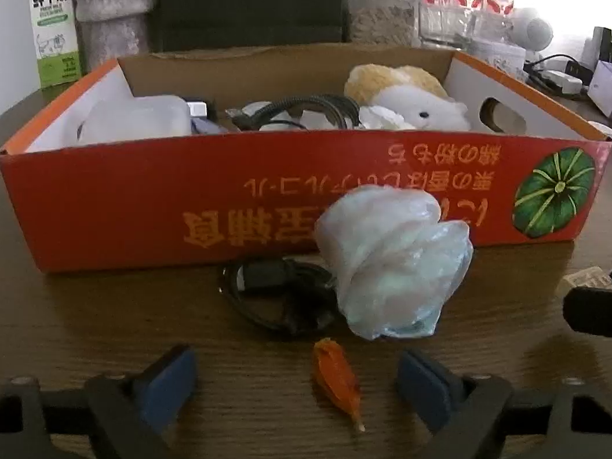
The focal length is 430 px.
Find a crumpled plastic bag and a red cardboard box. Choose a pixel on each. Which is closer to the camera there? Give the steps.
Crumpled plastic bag: at (394, 266), depth ~ 15.6 cm
Red cardboard box: at (186, 208), depth ~ 19.1 cm
Compare the depths: 15.6 < 19.1
Closer: crumpled plastic bag
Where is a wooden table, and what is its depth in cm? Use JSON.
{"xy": [12, 324], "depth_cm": 17.9}
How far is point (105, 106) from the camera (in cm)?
22.7
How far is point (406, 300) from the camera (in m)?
0.16
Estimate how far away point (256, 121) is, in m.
0.31
